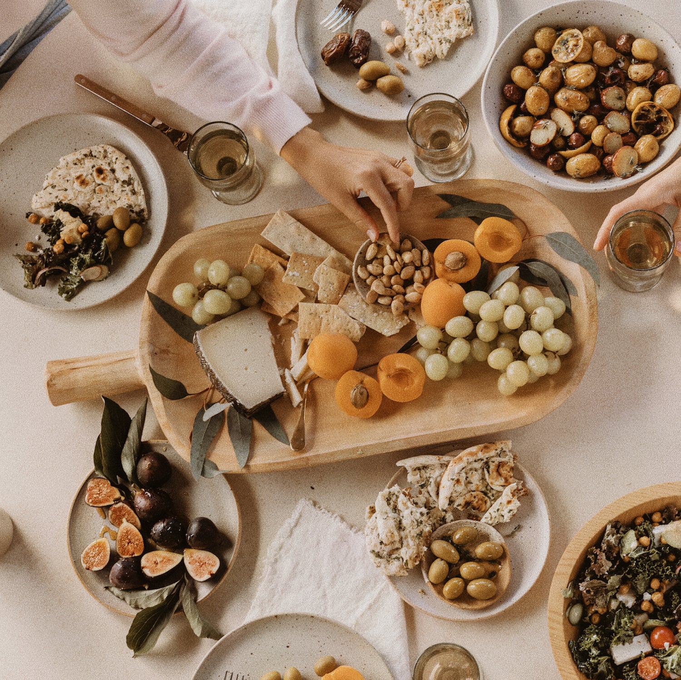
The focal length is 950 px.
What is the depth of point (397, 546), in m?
1.009
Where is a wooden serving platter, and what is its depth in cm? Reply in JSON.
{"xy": [324, 416], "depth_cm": 103.7}
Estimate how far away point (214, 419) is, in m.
1.040
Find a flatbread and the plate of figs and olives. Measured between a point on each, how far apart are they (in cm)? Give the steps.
Flatbread: at (93, 184), depth ≈ 109.1 cm
Plate of figs and olives: at (152, 529), depth ≈ 104.8 cm
Difference across the image ≈ 39.7 cm
Depth difference = 109.1 - 104.8 = 4.3 cm
Total distance = sqrt(difference across the image^2 + depth difference^2) = sqrt(39.7^2 + 4.3^2) = 39.9 cm
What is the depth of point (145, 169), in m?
1.098
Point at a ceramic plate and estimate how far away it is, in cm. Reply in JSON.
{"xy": [185, 507], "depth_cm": 107.6}
